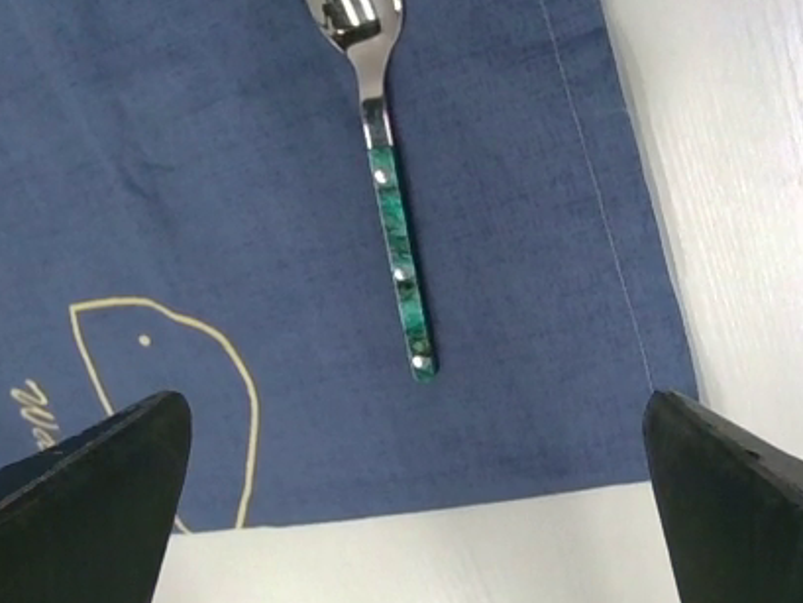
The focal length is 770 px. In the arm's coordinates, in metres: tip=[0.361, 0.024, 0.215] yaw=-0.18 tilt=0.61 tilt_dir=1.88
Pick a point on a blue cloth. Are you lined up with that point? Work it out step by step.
Blue cloth: at (91, 197)
Spot straight below the gripper: (566, 203)
Offset right in the picture ≈ -0.246 m
Offset up in the picture ≈ -0.016 m
Picture right, in the arm's axes = (cos(yaw), sin(yaw)) = (cos(-0.18), sin(-0.18)) = (0.984, -0.179)
Picture up, in the arm's axes = (-sin(yaw), cos(yaw)) = (0.179, 0.984)
Move = offset right × picture right + offset up × picture up = -0.246 × (0.984, -0.179) + (-0.016) × (0.179, 0.984) = (-0.245, 0.028) m
New position = tip + move = (0.361, 0.024) + (-0.245, 0.028) = (0.116, 0.052) m
Length of the move = √((-0.245)² + 0.028²) = 0.247 m
Lined up (within 0.02 m)? 0.247 ≥ 0.02, so no
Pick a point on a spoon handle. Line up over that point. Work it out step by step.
Spoon handle: at (383, 165)
Spot straight below the gripper: (566, 203)
Offset right in the picture ≈ -0.079 m
Offset up in the picture ≈ 0.012 m
Picture right, in the arm's axes = (cos(yaw), sin(yaw)) = (cos(-0.18), sin(-0.18)) = (0.984, -0.179)
Picture up, in the arm's axes = (-sin(yaw), cos(yaw)) = (0.179, 0.984)
Move = offset right × picture right + offset up × picture up = -0.079 × (0.984, -0.179) + 0.012 × (0.179, 0.984) = (-0.076, 0.026) m
New position = tip + move = (0.361, 0.024) + (-0.076, 0.026) = (0.285, 0.050) m
Length of the move = √((-0.076)² + 0.026²) = 0.080 m
Lined up already (within 0.02 m)? 0.080 ≥ 0.02, so no
